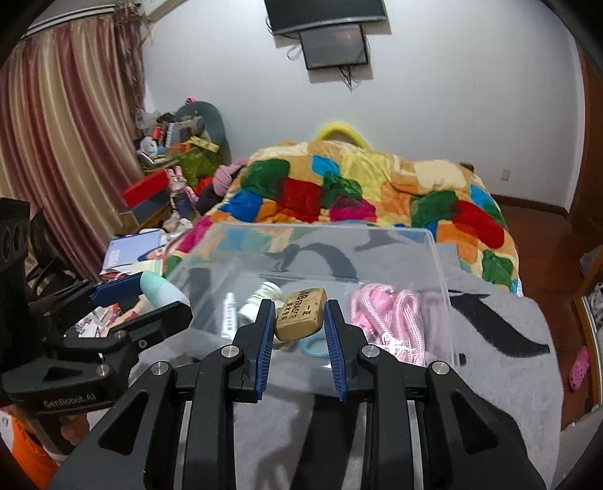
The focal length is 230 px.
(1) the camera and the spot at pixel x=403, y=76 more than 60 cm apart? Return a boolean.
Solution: true
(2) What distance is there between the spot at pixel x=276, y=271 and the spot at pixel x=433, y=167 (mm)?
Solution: 665 mm
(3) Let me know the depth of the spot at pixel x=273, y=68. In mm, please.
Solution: 1238 mm
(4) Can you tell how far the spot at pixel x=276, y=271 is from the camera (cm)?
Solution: 30.1 cm
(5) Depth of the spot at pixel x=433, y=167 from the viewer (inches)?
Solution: 25.4 in
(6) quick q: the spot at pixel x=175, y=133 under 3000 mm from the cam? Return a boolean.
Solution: true
